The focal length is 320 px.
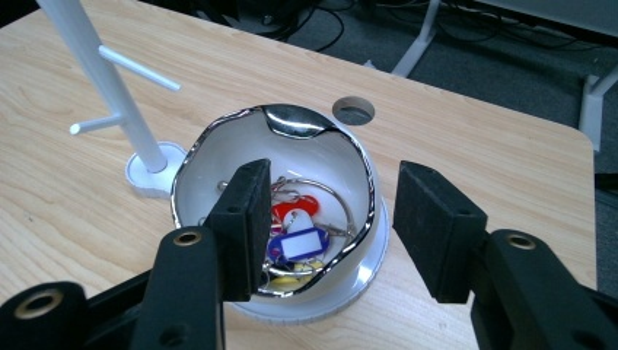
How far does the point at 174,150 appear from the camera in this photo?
320 mm

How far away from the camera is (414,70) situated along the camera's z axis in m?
1.415

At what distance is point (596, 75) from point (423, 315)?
1.743 m

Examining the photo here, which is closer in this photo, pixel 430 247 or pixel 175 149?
pixel 430 247

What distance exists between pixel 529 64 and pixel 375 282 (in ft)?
5.336

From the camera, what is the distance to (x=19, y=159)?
33.4cm

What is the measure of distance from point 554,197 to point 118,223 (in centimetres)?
40.7

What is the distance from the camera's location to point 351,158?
0.214 m

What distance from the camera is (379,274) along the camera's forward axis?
0.840 feet

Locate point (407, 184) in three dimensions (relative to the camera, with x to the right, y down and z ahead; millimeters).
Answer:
(30, 3, 96)

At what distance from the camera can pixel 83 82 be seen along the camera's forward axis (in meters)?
0.405

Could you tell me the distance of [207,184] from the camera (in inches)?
9.45

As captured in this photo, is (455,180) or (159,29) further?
(159,29)

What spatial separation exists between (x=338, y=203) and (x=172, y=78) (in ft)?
0.953

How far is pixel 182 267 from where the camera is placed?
6.0 cm

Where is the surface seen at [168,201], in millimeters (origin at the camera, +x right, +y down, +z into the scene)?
(-132, 26, 299)

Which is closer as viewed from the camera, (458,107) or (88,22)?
(88,22)
